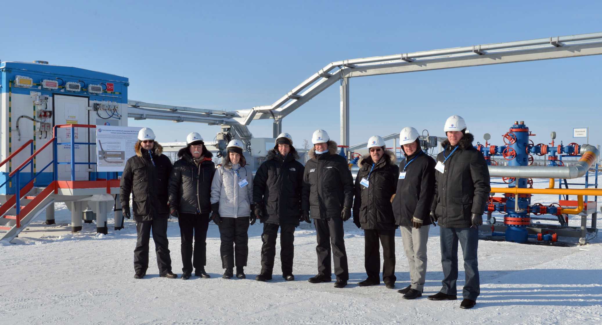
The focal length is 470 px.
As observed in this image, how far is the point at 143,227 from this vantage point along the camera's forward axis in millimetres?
6039

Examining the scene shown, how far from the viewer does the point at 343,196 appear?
19.1 ft

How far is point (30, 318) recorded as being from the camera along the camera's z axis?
436 centimetres

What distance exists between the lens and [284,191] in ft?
19.2

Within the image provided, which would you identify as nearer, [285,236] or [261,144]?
[285,236]

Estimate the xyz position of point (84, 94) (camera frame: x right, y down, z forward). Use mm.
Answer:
(-4707, -1476, 10320)

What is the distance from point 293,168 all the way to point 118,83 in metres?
6.71

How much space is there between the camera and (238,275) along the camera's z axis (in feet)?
19.7

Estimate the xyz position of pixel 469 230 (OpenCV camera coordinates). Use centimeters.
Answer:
(165, 67, 466)

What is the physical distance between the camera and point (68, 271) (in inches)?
251

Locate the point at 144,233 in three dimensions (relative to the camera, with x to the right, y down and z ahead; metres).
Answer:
(-2.00, 0.91, 6.05)

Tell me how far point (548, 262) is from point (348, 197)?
11.8 feet

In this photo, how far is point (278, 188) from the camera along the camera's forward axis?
231 inches

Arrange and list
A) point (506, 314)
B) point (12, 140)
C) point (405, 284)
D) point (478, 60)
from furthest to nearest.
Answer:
1. point (478, 60)
2. point (12, 140)
3. point (405, 284)
4. point (506, 314)

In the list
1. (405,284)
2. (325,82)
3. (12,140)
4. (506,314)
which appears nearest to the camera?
(506,314)

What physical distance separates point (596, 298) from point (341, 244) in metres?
2.78

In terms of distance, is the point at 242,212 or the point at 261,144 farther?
the point at 261,144

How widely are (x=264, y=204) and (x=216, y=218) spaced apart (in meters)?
0.62

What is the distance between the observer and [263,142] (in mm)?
19188

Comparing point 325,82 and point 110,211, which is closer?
point 110,211

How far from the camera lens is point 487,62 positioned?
1307cm

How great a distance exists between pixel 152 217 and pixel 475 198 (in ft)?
12.6

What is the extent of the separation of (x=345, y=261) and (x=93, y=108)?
24.2 feet
